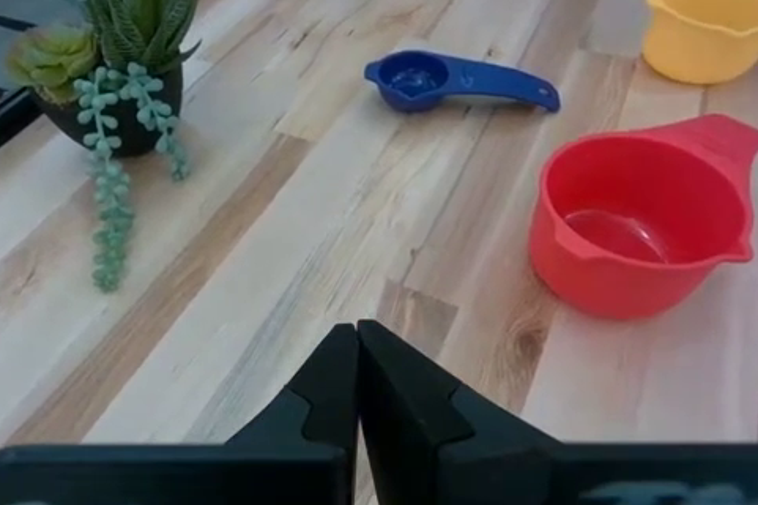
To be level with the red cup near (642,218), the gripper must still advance 6.6 inches.
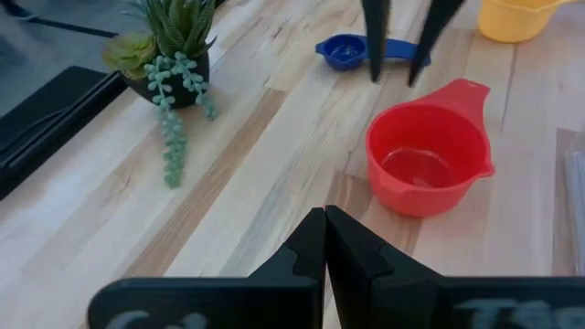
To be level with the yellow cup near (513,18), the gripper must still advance 10.3 inches.
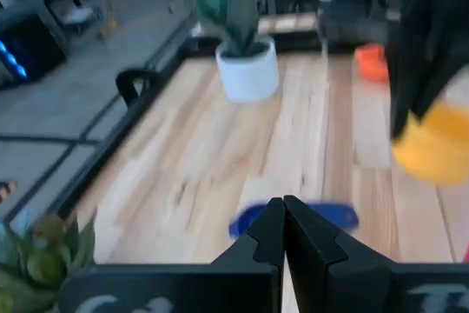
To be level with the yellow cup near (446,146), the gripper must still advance 4.2 inches.
